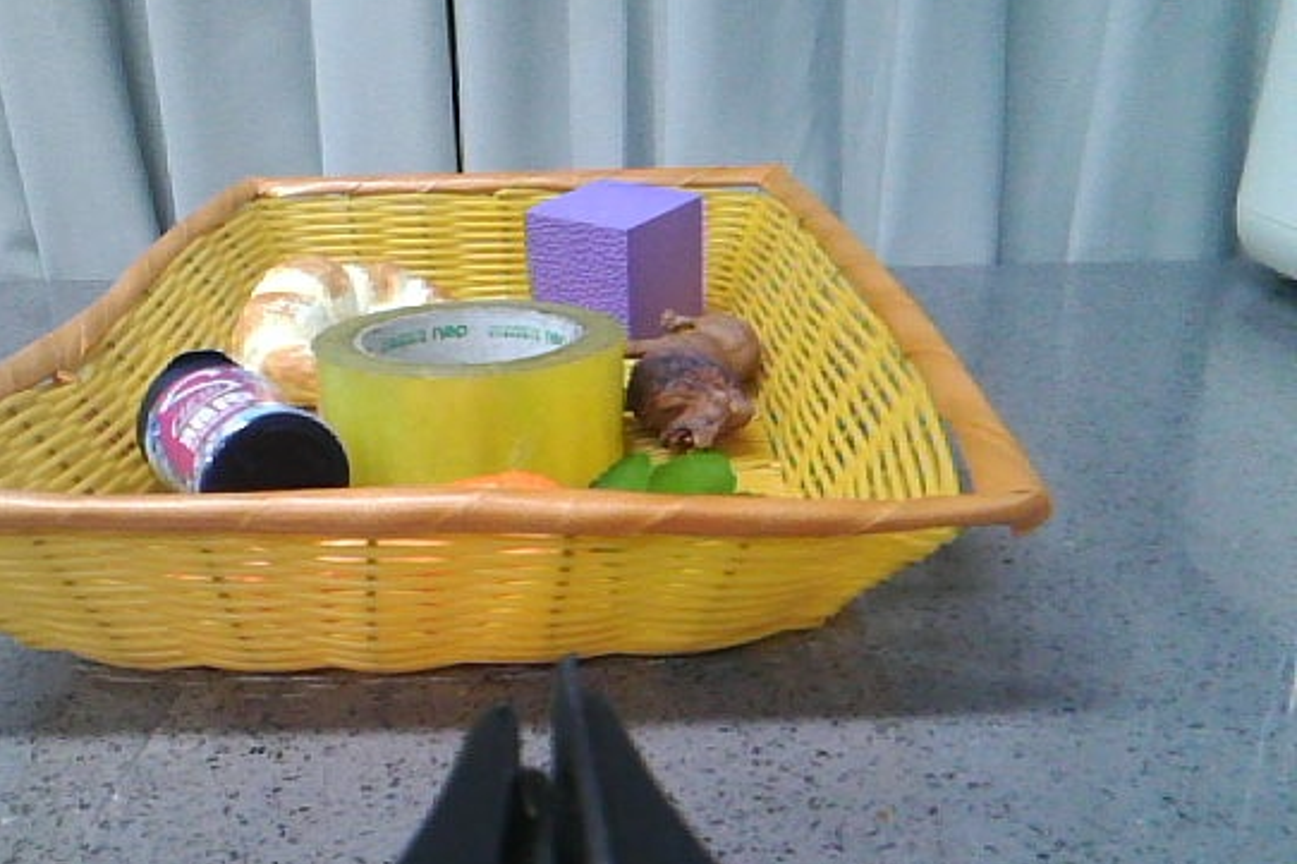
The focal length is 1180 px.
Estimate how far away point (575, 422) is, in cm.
38.8
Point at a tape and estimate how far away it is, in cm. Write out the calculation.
Position in the image: (443, 391)
Opposite edges: (321, 392), (620, 392)
Apparent span = 620 − 321 = 299 px
Real span ≈ 10.1 cm
Depth = focal length × real span / apparent span = 1180 × 10.1 / 299 = 39.9 cm
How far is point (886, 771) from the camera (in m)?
0.27
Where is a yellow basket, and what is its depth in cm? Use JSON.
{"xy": [183, 592], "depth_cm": 28.2}
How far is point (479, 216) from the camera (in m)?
0.60
